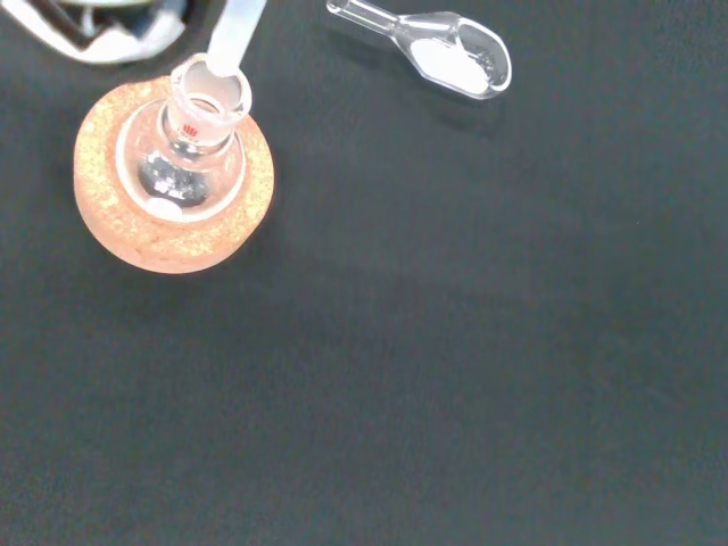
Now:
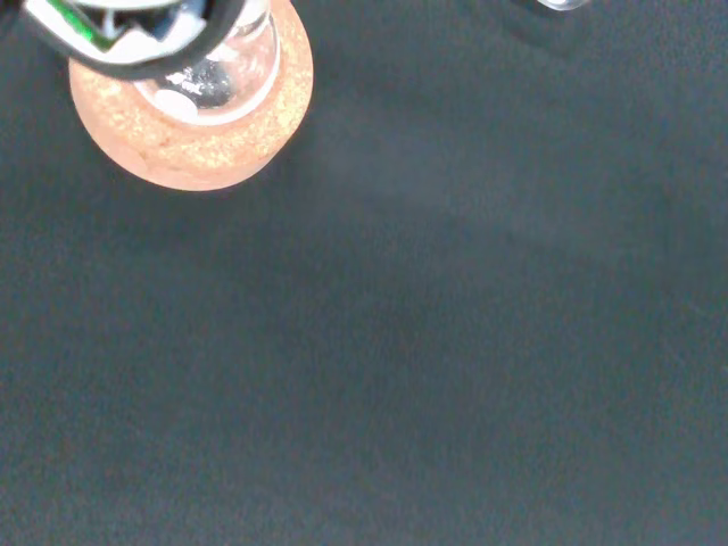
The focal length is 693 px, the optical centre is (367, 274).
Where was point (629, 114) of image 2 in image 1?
[547, 179]
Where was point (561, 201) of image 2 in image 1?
[493, 257]
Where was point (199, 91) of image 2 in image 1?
[182, 196]
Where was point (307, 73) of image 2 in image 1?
[269, 173]
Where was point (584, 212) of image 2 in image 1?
[513, 265]
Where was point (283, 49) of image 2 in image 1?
[248, 156]
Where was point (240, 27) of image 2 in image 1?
[211, 147]
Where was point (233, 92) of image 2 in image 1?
[209, 194]
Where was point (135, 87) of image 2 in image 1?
[131, 197]
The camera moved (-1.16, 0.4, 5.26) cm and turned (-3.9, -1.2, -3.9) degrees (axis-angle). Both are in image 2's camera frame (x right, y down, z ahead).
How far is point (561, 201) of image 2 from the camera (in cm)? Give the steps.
Same point in image 1: (493, 257)
Lens distortion: small
Without the rotation = (493, 257) rotated by (3.9, 1.2, 3.9) degrees = (511, 219)
Disparity in x = 511 − 561 = -50 px
Pixels from centre = 511 − 367 = 144 px
Depth = (focal length × move right − pixels from centre × move ahead) ÷ disparity = (693 × (-1.16) − 144 × 5.26) ÷ (-50) = (-803.88 − 757.44) ÷ (-50) = -1561.32 ÷ (-50) = 31.2 cm
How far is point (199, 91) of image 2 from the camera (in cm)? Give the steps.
Same point in image 1: (182, 196)
Lens distortion: small
Without the rotation = (182, 196) rotated by (3.9, 1.2, 3.9) degrees = (203, 136)
Disparity in y = 136 − 91 = 45 px
Pixels from centre = 136 − 274 = -138 px
Depth = (focal length × move down − pixels from centre × move ahead) ÷ disparity = (693 × 0.4 − (-138) × 5.26) ÷ 45 = (277.2 − (-725.88)) ÷ 45 = 1003.08 ÷ 45 = 22.3 cm
